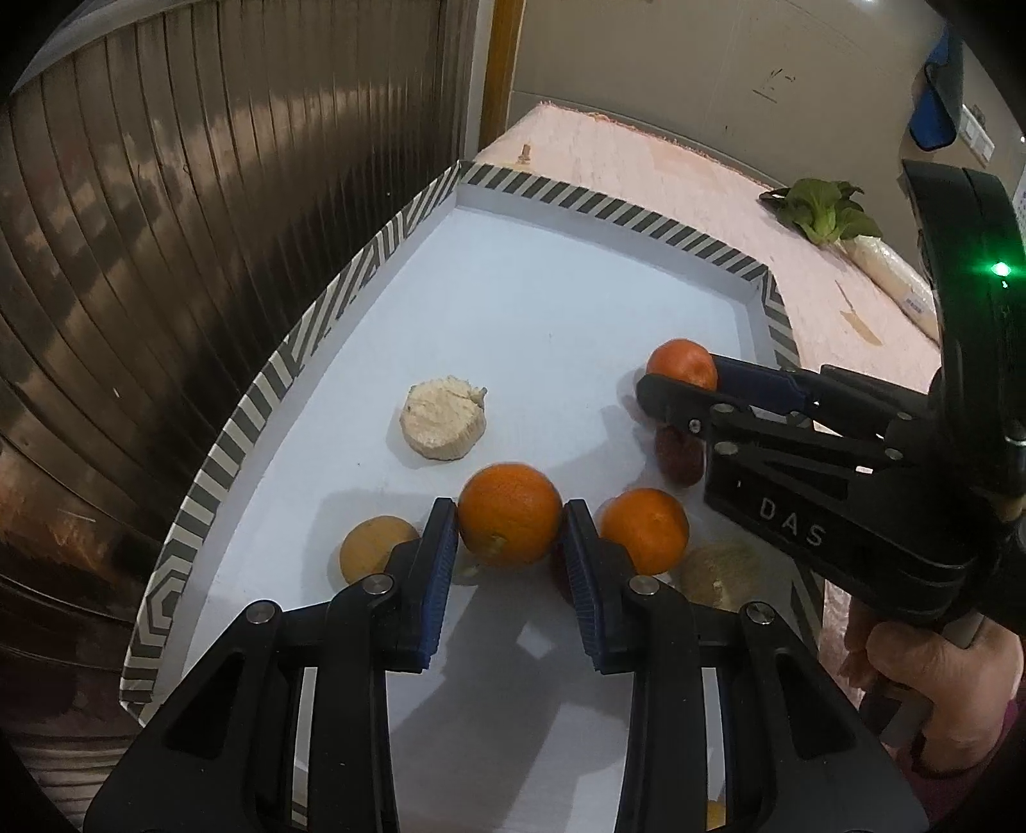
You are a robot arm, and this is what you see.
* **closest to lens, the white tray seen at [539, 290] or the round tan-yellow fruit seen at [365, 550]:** round tan-yellow fruit
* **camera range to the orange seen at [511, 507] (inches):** 4.0
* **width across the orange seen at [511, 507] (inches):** 1.1
